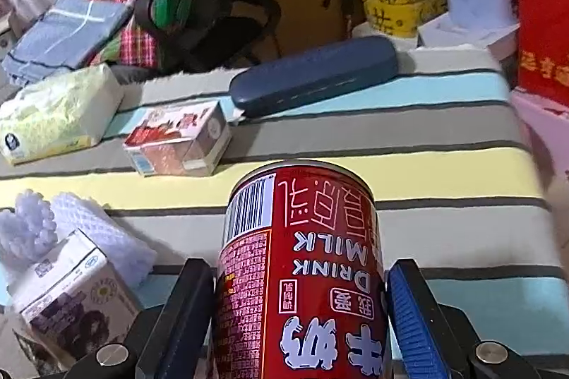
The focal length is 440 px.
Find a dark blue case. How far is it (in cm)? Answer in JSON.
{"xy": [311, 76], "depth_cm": 34.6}
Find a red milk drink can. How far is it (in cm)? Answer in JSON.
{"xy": [301, 308], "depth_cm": 9.3}
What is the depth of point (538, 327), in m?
0.17
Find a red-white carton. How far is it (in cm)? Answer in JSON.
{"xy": [179, 136], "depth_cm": 29.9}
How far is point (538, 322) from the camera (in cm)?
16.6
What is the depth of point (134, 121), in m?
0.41
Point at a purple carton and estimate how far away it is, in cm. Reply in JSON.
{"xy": [72, 301], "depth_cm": 16.1}
